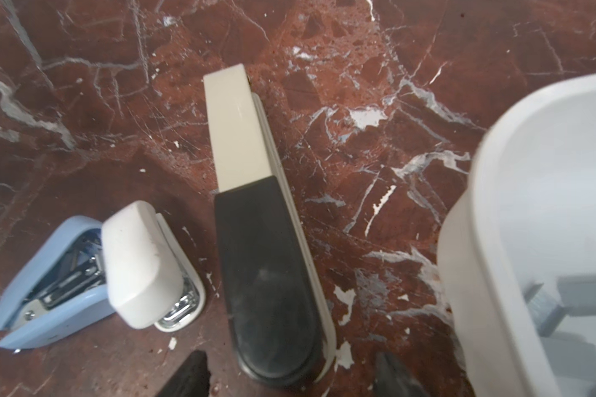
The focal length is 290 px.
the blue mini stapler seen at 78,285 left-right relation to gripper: Left.
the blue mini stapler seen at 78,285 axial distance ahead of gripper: 43 mm.
